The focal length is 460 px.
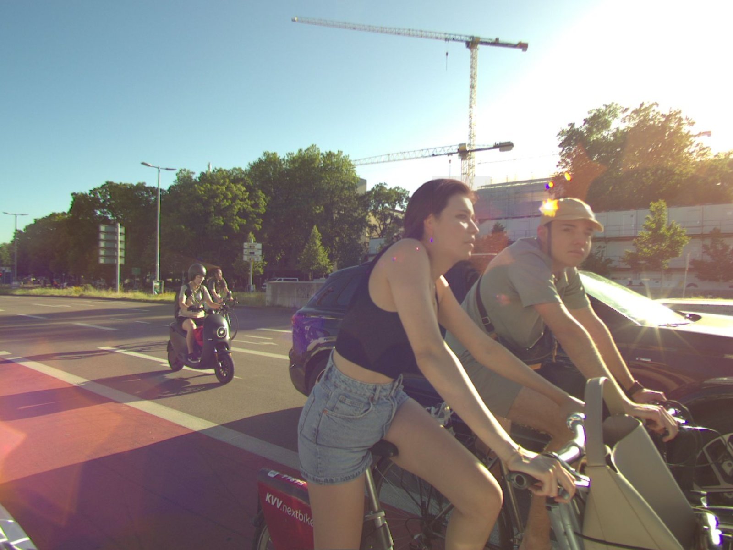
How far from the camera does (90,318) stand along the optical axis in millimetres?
16541

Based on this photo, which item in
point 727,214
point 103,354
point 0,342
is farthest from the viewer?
point 727,214

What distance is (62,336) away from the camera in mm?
11151

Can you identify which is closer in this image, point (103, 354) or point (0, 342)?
point (103, 354)

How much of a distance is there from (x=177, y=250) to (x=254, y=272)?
71.6 ft

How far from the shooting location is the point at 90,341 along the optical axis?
1043cm

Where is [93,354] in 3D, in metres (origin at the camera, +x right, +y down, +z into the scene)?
(-5.35, 1.50, 8.71)

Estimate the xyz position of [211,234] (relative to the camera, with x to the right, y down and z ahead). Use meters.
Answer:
(-21.69, -5.49, 63.11)

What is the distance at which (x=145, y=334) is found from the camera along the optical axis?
1164cm

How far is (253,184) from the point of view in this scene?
70.9 metres

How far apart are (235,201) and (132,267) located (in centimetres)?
1771

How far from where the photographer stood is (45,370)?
706cm

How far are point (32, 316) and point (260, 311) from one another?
884 centimetres

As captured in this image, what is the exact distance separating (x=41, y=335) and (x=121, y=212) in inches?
2782

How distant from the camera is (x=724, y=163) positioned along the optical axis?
1912 inches

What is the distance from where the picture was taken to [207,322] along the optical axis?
21.1 ft

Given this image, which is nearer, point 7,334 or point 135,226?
point 7,334

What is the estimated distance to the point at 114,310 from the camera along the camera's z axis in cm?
2009

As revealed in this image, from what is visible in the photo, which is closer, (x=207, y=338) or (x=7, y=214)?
(x=207, y=338)

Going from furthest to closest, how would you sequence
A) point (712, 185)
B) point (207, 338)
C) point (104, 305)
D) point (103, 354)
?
point (712, 185) > point (104, 305) > point (103, 354) > point (207, 338)

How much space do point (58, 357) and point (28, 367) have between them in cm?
95

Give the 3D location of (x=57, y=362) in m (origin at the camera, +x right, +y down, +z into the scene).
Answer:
(-5.47, 1.50, 7.85)

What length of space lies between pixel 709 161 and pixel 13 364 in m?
59.9
